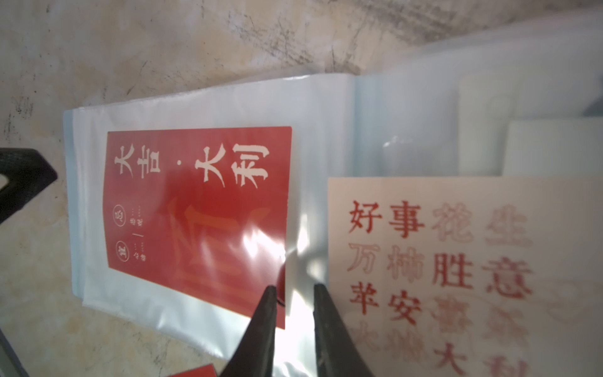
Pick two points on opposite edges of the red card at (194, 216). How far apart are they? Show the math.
Physical size ≈ 9.4 cm
Opposite edges: (190, 295), (199, 129)
Size in pixels = √((199 − 190)² + (295 − 129)²) = 166 px
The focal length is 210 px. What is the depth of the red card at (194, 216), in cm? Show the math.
Depth = focal length × physical size / size in pixels = 210 × 9.4 / 166 = 11.9 cm
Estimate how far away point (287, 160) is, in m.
0.10
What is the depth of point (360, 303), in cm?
8.3
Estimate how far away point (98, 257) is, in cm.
16.8
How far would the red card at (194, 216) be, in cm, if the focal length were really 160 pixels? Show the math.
Depth = focal length × physical size / size in pixels = 160 × 9.4 / 166 = 9.1 cm
